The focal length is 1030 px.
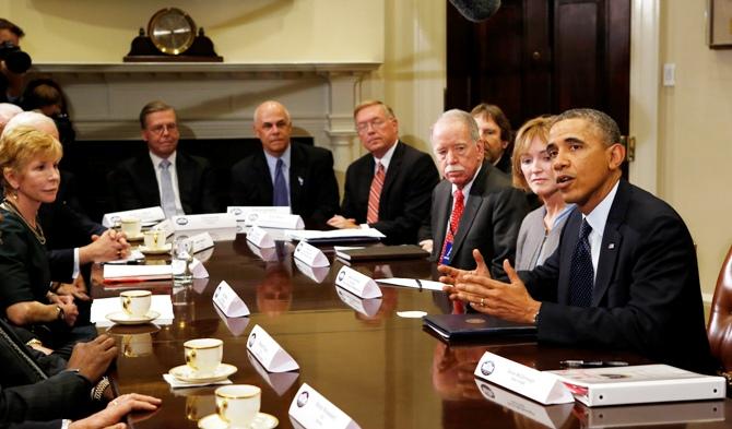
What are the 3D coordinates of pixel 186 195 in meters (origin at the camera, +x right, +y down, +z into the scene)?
(-1.03, -0.11, 5.95)

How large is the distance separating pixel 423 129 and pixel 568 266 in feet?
14.5

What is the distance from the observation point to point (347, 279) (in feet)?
10.4

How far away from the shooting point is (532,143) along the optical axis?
11.8 ft

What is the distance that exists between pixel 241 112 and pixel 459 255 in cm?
371

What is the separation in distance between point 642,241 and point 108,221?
2.98 meters

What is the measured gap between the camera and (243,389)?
1.72 metres

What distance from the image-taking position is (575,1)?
256 inches

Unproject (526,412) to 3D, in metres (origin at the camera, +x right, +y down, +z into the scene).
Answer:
(0.29, 0.36, 1.86)

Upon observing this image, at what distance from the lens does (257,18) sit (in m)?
7.26

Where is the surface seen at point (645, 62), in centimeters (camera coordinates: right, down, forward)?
(169, -92, 624)

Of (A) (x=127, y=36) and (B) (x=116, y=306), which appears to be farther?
(A) (x=127, y=36)

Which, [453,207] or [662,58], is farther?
[662,58]

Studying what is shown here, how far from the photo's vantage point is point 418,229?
5.34 m

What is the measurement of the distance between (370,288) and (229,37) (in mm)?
4513

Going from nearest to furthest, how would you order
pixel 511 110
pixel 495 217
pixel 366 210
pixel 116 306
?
1. pixel 116 306
2. pixel 495 217
3. pixel 366 210
4. pixel 511 110

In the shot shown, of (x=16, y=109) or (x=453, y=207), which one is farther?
(x=16, y=109)

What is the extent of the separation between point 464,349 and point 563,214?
118cm

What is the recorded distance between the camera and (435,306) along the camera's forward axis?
2.92m

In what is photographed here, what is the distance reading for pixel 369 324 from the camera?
2.68 meters

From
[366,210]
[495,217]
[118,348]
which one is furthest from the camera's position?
[366,210]

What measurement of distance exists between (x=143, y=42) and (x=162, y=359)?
4951 mm

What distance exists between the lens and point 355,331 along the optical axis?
102 inches
